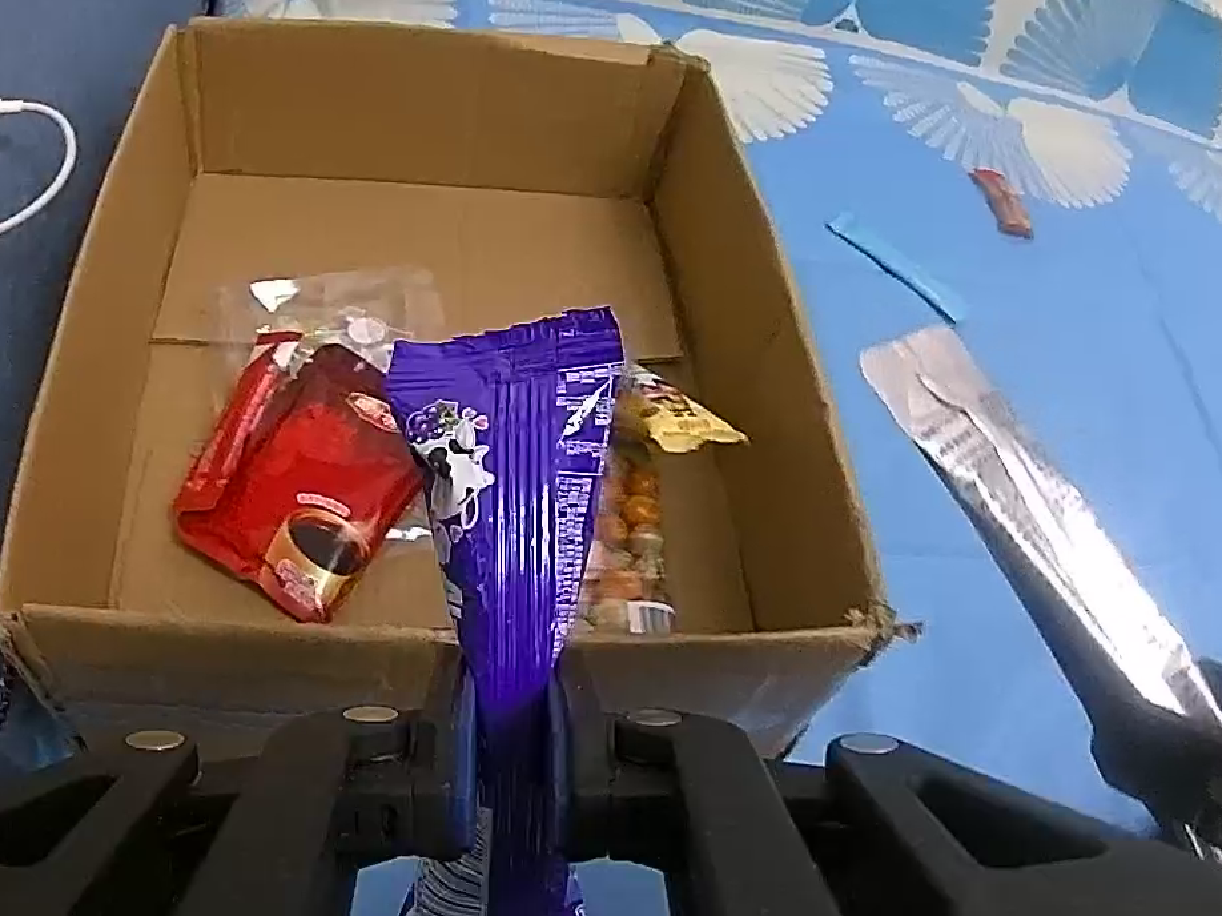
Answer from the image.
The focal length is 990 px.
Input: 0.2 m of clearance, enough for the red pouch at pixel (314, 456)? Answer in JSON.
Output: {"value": true}
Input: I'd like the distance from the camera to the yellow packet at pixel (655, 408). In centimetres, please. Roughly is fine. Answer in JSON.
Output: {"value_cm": 39}
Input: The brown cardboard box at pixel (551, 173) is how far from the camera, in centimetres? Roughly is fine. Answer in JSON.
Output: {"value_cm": 55}
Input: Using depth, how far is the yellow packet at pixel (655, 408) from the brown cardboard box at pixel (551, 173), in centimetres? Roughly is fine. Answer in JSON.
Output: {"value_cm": 21}
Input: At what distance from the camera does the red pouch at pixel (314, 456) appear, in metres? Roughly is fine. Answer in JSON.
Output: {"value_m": 0.40}
